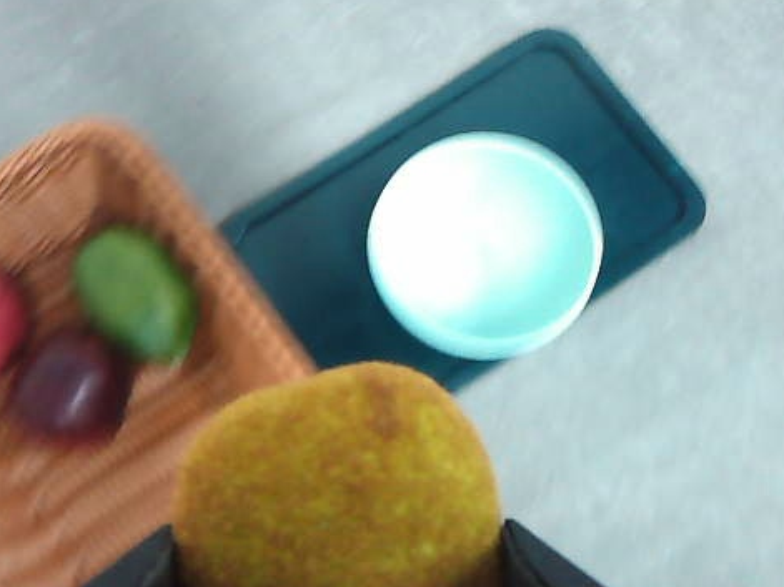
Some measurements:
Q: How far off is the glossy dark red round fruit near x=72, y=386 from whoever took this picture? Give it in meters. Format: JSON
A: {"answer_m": 0.375}
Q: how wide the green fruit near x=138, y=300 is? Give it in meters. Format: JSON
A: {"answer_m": 0.053}
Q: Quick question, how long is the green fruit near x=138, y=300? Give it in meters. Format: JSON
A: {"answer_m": 0.077}
